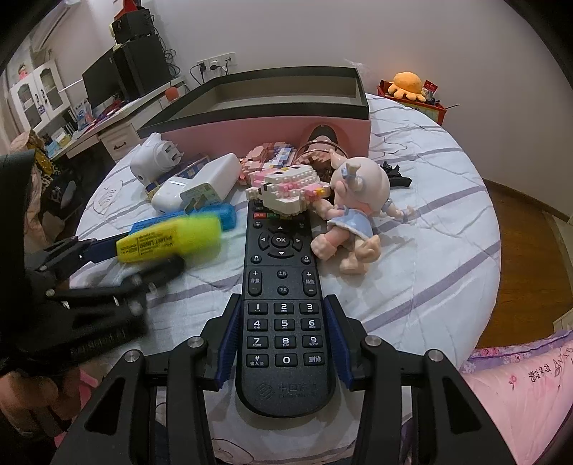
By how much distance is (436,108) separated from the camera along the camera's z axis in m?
0.678

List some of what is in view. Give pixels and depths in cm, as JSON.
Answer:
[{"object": "black remote control", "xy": [283, 297], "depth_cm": 11.0}, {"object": "doll", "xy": [355, 211], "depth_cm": 12.5}]

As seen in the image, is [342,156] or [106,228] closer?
[342,156]

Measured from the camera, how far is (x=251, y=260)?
4.94 inches

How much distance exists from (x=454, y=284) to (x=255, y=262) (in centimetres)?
13.0

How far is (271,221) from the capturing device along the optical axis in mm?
145

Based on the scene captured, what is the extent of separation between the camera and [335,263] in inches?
5.32

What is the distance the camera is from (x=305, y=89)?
328 millimetres

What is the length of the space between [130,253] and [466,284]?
0.228m

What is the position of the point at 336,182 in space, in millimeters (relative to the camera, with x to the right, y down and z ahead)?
(32, -37, 126)

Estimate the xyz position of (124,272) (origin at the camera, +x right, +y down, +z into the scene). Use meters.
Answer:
(-0.136, 0.023, 0.154)

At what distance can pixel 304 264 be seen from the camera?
0.125 meters

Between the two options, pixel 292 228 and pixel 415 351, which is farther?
pixel 292 228

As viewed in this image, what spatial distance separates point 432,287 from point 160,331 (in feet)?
0.580

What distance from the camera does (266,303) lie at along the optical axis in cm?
10.7

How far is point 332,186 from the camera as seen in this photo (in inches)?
5.16

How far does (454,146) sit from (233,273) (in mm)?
310

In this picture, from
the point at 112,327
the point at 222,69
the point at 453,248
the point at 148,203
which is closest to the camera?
the point at 112,327
